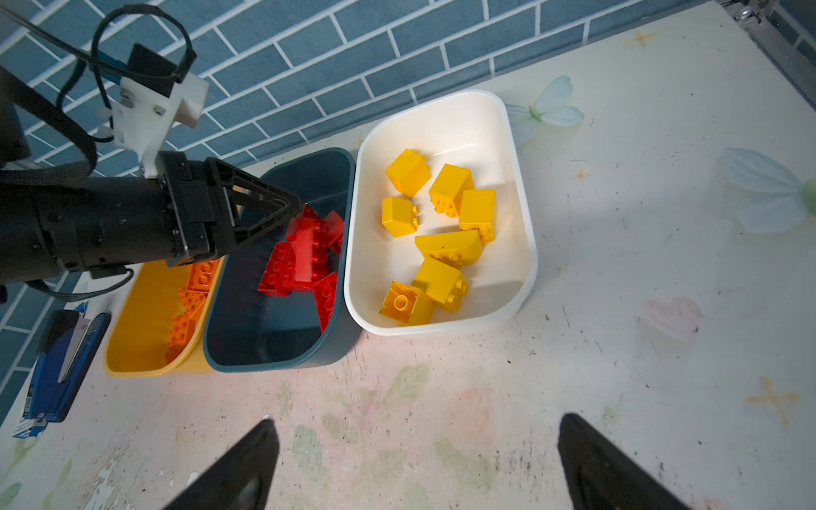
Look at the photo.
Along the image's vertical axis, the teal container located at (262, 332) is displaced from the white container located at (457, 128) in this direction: down.
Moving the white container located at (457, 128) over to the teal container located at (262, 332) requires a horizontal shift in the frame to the left.
